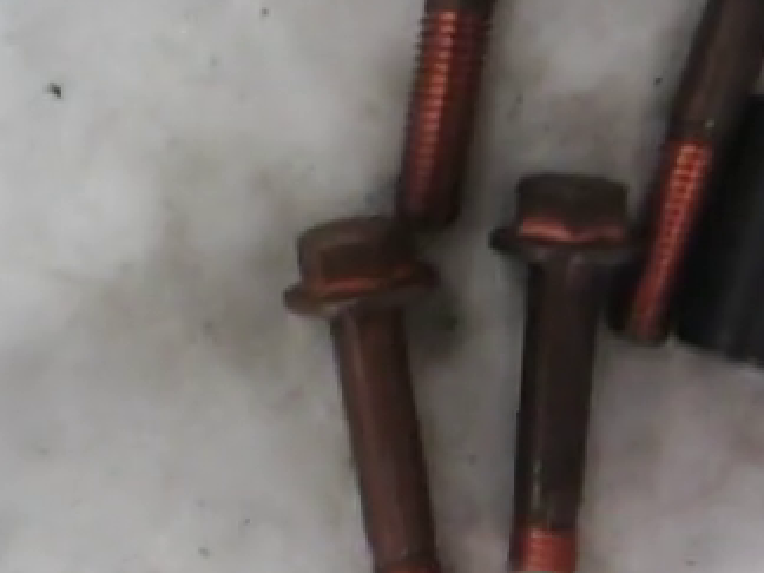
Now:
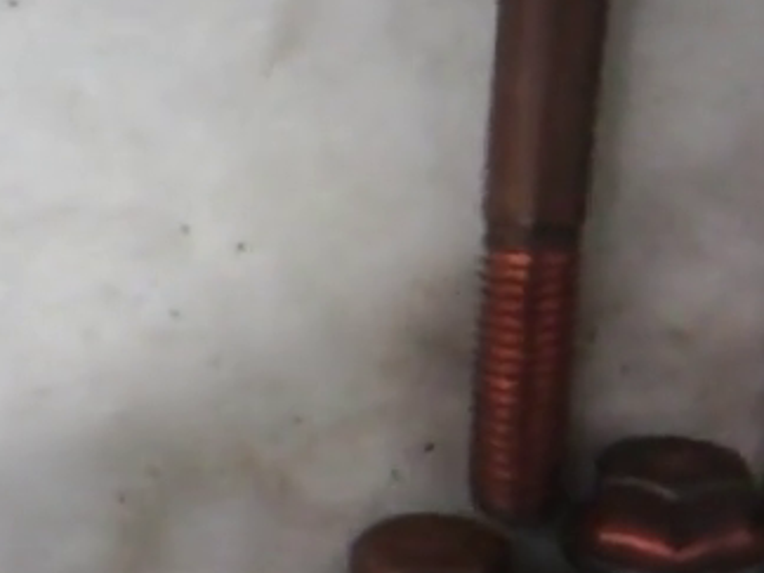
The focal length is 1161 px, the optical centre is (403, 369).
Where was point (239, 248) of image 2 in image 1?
[264, 13]
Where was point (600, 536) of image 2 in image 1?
[520, 230]
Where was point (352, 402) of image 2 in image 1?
[342, 137]
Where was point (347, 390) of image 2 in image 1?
[339, 127]
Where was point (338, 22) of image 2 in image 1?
out of view
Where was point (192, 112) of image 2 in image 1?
out of view
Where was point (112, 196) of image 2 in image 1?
out of view
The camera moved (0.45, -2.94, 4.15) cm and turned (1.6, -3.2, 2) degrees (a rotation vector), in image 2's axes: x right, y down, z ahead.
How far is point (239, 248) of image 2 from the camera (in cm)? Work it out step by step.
In image 1: (264, 13)
Lens distortion: small
With the camera's turn undone = (264, 13) rotated by (-1.6, 3.2, -2) degrees = (319, 54)
Parallax in y = 54 - 248 = -194 px
Pixels from centre = 54 - 369 = -315 px
Depth = (focal length * move down - pixels from centre * move ahead) / parallax = (1161 * (-2.94) - (-315) * 4.15) / (-194) = (-3413.34 - (-1307.25)) / (-194) = -2106.09 / (-194) = 10.9 cm
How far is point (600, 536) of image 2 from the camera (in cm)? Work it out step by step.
In image 1: (520, 230)
Lens distortion: small
With the camera's turn undone = (520, 230) rotated by (-1.6, 3.2, -2) degrees = (581, 257)
Parallax in y = 257 - 536 = -279 px
Pixels from centre = 257 - 369 = -112 px
Depth = (focal length * move down - pixels from centre * move ahead) / parallax = (1161 * (-2.94) - (-112) * 4.15) / (-279) = (-3413.34 - (-464.8)) / (-279) = -2948.54 / (-279) = 10.6 cm
